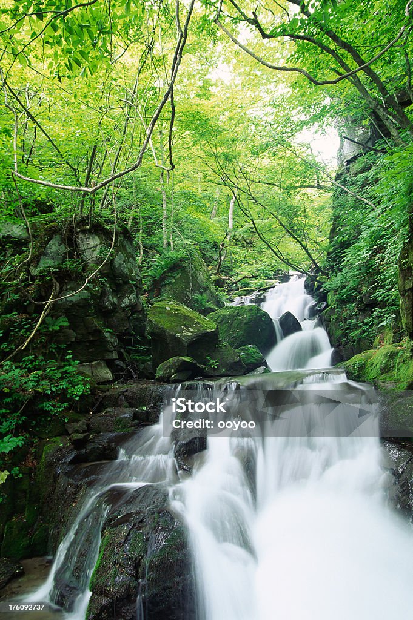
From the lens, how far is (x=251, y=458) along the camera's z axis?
4.76 m

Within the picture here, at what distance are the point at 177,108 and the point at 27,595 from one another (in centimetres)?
1071

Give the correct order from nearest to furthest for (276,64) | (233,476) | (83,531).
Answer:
1. (83,531)
2. (233,476)
3. (276,64)

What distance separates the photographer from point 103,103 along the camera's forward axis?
7074 millimetres

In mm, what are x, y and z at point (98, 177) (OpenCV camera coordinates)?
(-2616, -3212, 7789)

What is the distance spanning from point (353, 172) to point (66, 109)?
323 inches

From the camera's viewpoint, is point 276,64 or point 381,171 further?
point 276,64

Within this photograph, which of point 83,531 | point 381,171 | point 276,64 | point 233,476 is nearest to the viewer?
point 83,531

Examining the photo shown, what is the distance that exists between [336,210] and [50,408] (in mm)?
8697

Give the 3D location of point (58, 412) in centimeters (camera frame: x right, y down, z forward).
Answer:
(-249, 173, 540)

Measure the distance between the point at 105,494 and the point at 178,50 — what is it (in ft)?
14.9

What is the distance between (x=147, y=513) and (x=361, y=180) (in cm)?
870

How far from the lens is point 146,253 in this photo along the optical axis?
44.4 ft

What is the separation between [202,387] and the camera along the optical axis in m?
6.81

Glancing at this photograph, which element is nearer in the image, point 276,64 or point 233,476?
point 233,476

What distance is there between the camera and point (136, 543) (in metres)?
3.09

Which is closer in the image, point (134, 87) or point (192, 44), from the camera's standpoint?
point (134, 87)

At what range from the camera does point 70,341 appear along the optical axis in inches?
255

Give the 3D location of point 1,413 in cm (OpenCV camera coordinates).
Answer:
(-311, 157, 488)

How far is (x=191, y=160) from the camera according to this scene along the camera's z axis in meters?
11.2

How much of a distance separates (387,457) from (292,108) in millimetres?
9042

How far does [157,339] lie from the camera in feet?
27.2

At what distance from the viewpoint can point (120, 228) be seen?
7.98 meters
